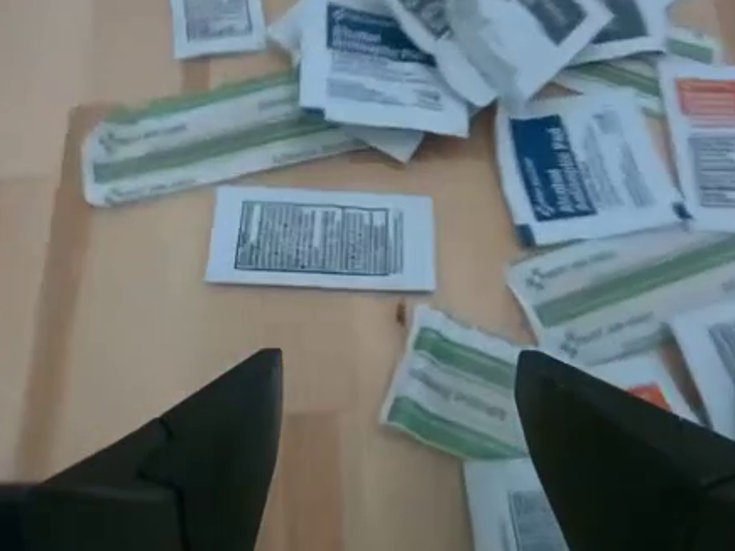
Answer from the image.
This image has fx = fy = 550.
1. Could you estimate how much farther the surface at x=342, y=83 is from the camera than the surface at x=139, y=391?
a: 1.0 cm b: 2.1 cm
b
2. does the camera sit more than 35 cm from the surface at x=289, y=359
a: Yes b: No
b
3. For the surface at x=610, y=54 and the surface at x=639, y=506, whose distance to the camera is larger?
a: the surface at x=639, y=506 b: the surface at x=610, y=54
b
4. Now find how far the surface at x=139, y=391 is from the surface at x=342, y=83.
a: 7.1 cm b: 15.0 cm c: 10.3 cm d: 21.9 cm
c
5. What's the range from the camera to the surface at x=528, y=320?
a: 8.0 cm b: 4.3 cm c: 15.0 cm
c
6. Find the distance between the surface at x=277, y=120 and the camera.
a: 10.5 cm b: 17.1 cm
b
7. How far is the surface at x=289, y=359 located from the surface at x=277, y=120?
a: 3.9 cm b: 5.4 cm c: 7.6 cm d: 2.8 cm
c
